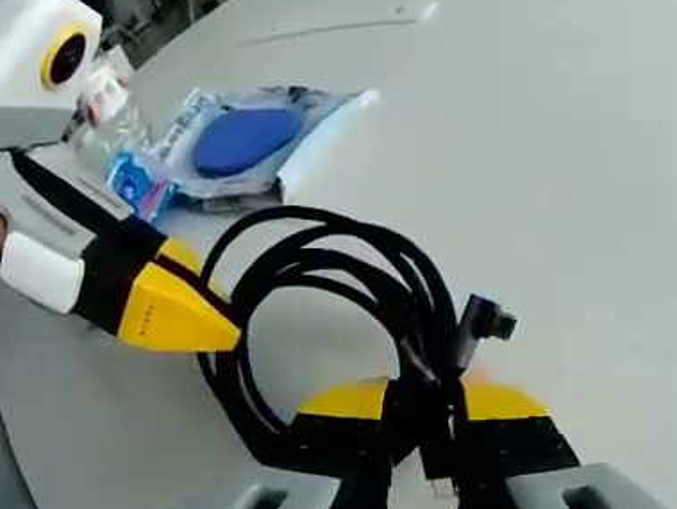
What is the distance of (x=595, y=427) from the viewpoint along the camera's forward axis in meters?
0.10

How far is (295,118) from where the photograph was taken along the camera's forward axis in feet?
0.86

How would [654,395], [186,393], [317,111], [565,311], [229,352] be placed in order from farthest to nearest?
[317,111] > [186,393] > [229,352] > [565,311] > [654,395]

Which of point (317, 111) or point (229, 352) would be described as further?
point (317, 111)

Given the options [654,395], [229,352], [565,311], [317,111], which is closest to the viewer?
[654,395]

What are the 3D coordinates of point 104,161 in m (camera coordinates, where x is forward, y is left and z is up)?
(0.423, 0.320, 0.110)

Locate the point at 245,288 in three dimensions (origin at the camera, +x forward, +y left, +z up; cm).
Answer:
(15.9, 4.0, -1.5)

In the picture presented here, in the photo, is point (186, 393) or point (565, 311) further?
point (186, 393)

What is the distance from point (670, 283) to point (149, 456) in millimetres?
263

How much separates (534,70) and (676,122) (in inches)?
4.33

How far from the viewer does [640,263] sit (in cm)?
12.3

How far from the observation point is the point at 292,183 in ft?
0.66

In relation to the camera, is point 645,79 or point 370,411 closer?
point 370,411

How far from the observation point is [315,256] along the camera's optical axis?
0.503 ft

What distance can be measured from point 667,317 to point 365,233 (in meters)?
0.13

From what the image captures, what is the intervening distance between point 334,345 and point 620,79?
0.25m

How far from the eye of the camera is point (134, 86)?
2.049 feet

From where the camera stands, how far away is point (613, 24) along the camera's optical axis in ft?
0.74

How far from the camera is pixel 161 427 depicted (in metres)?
0.17

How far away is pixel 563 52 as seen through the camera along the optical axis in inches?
8.69

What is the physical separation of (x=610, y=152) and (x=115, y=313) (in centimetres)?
24.1

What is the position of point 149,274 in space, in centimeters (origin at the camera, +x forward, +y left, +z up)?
(12.5, 6.9, -0.9)

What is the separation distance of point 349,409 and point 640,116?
8.91 inches
